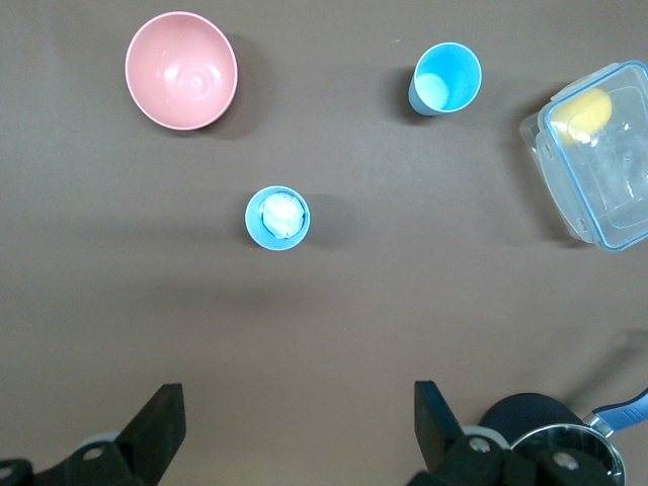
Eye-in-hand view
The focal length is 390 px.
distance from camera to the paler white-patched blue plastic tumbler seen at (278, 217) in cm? 51.2
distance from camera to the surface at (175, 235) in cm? 55.1
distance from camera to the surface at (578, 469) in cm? 9.1
